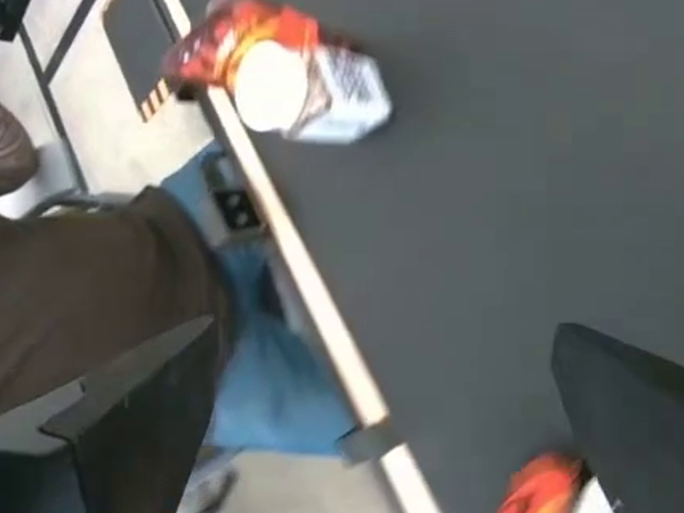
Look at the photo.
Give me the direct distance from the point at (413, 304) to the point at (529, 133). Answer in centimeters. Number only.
14.6
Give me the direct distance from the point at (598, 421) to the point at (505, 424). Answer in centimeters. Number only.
28.8
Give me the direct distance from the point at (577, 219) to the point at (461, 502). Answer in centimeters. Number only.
22.9
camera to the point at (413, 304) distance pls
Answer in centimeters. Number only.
38.6
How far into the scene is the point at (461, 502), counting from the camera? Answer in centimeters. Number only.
38.9
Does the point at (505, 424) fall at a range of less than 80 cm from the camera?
yes
